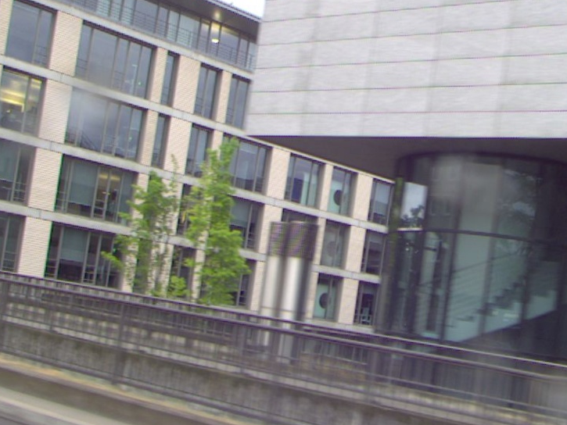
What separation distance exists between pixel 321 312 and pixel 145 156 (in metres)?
17.1

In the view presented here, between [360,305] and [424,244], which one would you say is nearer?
[424,244]

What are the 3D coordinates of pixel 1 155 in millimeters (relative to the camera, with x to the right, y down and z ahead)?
(-15043, -2893, 42480)

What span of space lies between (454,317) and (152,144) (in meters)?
31.9

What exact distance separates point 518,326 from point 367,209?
39.2 meters

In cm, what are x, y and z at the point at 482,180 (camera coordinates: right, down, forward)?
(457, -71, 1767)

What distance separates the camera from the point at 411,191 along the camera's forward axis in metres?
17.6

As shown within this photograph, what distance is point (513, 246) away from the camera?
56.2 feet

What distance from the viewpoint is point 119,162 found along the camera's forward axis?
4537cm

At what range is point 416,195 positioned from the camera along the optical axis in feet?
63.4

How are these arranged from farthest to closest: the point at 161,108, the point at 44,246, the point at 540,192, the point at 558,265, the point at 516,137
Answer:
1. the point at 161,108
2. the point at 44,246
3. the point at 558,265
4. the point at 540,192
5. the point at 516,137

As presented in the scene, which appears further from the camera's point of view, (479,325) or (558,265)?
(558,265)

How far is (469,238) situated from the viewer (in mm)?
17522

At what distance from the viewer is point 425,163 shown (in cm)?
1831

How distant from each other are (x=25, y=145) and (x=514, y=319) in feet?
109

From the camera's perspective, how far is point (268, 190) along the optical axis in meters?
51.3

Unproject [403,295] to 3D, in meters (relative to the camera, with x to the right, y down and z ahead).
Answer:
(2.67, 1.77, 16.85)

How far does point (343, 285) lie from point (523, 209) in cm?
3792

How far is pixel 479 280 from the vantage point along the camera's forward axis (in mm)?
17270

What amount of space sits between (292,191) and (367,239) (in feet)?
24.8

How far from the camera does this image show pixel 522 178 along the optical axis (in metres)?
17.4

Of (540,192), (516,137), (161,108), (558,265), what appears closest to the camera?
(516,137)

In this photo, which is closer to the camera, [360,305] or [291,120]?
[291,120]
